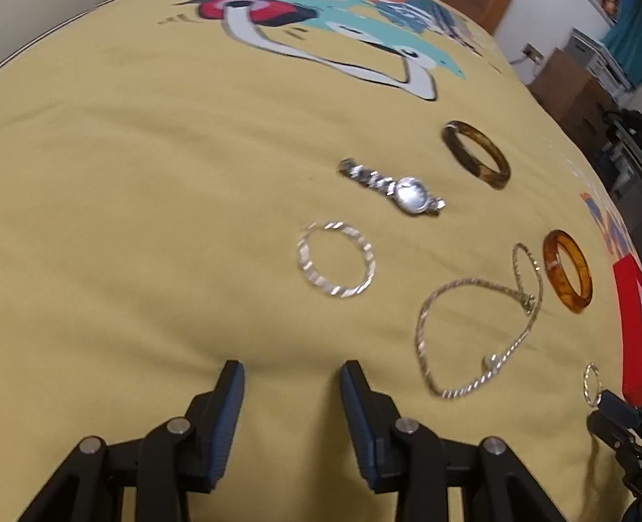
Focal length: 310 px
| depth of the spot at (39,236) | 4in |
| d(the spot at (396,164), the spot at (39,236)) | 9in |
| nearer of the spot at (273,161) and the spot at (429,329) | the spot at (429,329) |
| the spot at (248,161) distance to camera | 6in |
| the spot at (396,164) depth from viewpoint | 8in |
| less depth (the spot at (242,177) vs the spot at (170,307)) | the spot at (170,307) |
